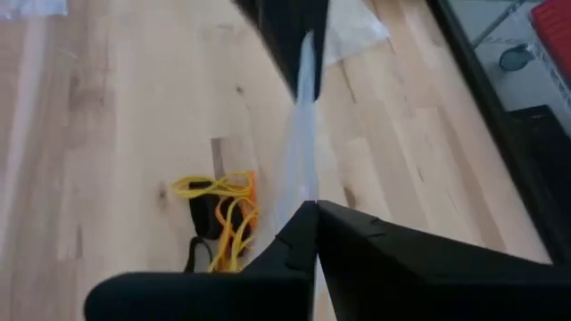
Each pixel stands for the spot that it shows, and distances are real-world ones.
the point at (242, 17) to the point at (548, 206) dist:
44.0 centimeters
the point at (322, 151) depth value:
32.3 centimeters
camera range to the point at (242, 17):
37.1 centimeters
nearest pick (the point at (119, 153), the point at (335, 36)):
The point at (119, 153)
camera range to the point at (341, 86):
36.2 centimeters
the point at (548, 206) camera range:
34.0 centimeters
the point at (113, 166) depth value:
27.2 centimeters
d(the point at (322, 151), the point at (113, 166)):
21.0 centimeters
